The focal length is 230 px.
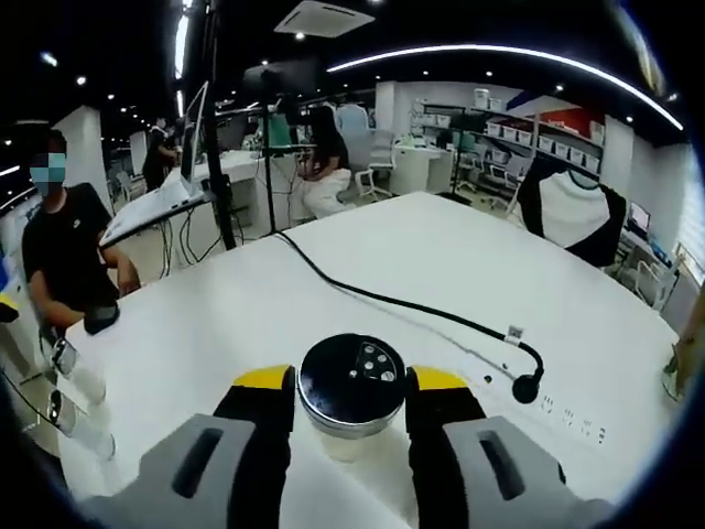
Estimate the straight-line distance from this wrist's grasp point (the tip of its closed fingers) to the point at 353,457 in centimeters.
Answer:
11.3

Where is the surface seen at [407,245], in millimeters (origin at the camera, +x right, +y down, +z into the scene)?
(117, -38, 466)

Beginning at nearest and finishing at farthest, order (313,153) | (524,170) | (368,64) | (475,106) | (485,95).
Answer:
(313,153) → (524,170) → (485,95) → (475,106) → (368,64)

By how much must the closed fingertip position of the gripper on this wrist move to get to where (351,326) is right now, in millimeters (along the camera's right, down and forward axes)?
(-9, 23, 155)

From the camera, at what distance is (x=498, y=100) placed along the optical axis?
2955 millimetres

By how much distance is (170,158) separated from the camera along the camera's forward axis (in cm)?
226.8

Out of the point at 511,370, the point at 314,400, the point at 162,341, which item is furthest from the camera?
the point at 162,341

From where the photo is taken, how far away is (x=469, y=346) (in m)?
0.248

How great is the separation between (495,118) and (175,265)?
5.419 meters

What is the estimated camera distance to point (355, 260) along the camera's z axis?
1.355 feet

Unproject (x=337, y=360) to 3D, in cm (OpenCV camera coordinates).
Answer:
(-0.6, 4.6, 10.3)

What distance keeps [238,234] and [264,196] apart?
486 mm

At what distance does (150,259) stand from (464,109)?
18.656 ft

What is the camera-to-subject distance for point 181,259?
1.606 meters

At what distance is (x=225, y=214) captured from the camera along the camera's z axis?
1.964 ft

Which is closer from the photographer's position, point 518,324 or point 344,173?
point 518,324

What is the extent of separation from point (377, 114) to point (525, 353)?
240.78 inches

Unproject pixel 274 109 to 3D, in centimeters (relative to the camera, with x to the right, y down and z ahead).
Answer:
(-56.9, -116.8, 140.9)

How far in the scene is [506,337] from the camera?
18.5cm

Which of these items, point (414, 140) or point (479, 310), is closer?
point (479, 310)

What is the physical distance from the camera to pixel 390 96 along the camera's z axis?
177.50 inches

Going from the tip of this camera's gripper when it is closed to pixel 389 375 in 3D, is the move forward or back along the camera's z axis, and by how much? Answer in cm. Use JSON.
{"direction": "back", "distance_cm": 2.9}

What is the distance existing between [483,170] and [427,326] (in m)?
4.395

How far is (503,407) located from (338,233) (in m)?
0.445

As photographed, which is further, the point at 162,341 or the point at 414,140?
the point at 414,140

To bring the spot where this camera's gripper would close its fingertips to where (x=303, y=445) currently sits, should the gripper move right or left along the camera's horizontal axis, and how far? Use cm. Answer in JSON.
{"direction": "left", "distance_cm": 5.2}

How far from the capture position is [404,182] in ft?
9.908
